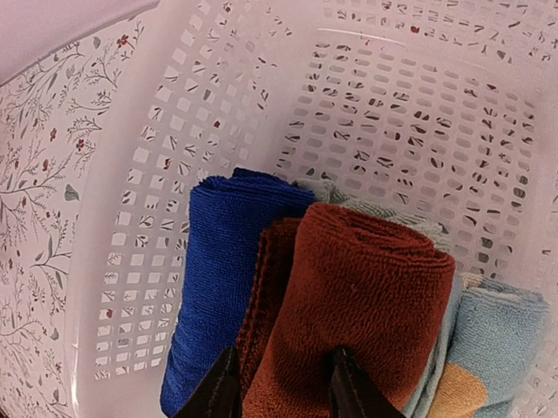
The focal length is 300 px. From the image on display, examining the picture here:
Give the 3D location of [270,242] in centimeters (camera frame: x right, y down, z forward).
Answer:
(-0.4, 1.3, 10.9)

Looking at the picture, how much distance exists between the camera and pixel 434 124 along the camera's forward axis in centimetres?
17.4

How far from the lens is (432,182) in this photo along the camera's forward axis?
17.2 centimetres

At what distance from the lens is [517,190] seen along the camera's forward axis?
0.500ft

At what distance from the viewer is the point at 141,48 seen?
0.372 feet

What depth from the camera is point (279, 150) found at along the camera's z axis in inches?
7.99

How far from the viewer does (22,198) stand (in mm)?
305

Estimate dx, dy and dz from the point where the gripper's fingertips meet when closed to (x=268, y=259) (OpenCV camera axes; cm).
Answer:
(-0.6, -3.3, 1.5)

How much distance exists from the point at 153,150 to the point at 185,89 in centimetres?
3.5

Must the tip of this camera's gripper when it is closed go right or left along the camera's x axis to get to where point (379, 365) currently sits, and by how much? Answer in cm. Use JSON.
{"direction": "right", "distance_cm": 3.1}

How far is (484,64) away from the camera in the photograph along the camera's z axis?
16.2cm

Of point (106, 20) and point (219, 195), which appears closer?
point (219, 195)

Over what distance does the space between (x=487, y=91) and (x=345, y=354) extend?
0.195 meters

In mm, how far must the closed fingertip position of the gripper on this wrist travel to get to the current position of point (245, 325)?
23

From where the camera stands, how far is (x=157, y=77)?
0.397 feet

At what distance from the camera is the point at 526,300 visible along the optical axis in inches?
3.98

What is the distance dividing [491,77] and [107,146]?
24.1 cm

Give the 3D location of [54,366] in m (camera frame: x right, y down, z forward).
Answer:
(-0.293, 0.206, 0.269)

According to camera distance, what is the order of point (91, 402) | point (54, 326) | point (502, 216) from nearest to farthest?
point (91, 402) < point (502, 216) < point (54, 326)

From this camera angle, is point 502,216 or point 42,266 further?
point 42,266

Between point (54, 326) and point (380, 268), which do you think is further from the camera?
point (54, 326)

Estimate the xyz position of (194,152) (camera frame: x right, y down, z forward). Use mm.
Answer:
(-46, -29, 155)

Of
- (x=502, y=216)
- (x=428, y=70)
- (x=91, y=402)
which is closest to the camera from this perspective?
(x=91, y=402)

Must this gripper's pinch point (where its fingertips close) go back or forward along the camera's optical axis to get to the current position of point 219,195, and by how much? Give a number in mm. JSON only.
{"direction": "forward", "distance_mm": 37}

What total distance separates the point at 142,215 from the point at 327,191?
0.109 metres

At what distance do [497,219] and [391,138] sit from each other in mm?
89

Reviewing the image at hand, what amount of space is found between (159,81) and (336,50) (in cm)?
13.6
